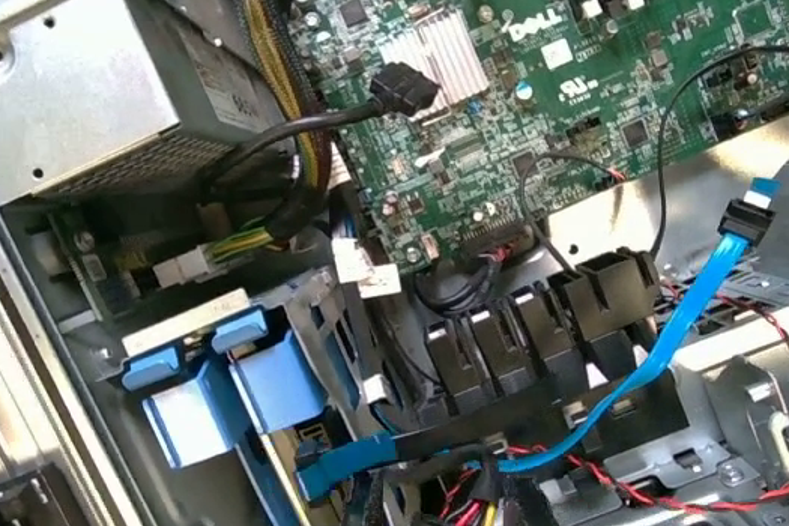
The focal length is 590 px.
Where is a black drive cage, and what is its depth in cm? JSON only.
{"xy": [546, 337], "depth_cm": 24.7}
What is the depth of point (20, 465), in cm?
37.1
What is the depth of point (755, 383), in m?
0.184
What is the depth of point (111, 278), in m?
0.205
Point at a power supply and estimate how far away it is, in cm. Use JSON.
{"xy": [81, 50], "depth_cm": 16.9}
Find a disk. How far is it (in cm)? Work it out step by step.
Location: (221, 388)
Edge pixels: (182, 381), (217, 455)
Size in pixels = √((217 − 182)² + (455 − 381)²) = 82 px
True size ≈ 2.7 cm
Distance = focal length × true size / size in pixels = 590 × 2.7 / 82 = 19.4 cm
